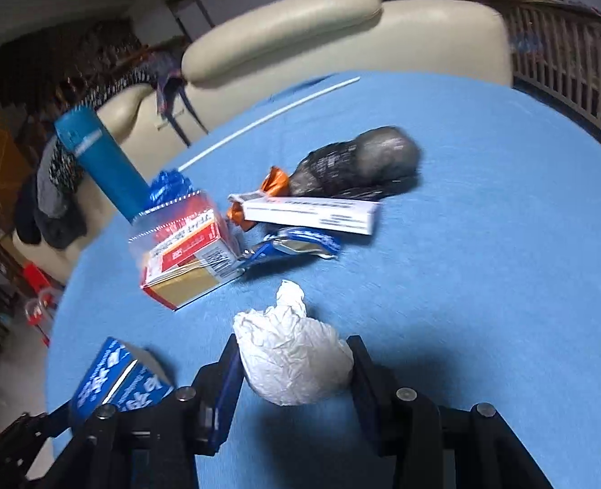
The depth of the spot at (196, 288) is 221 mm.
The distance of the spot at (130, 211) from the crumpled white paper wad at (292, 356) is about 390 mm.
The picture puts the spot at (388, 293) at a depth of 171 mm.
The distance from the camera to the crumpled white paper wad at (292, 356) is 92 mm.
